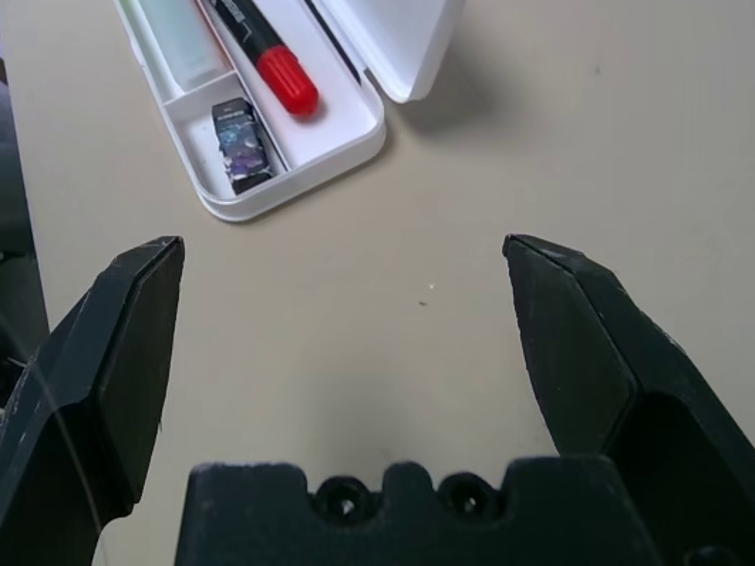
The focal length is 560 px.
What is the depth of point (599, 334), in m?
0.085
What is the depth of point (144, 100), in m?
0.269
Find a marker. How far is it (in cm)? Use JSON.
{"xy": [273, 60], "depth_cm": 24.9}
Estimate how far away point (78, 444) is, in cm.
7.8
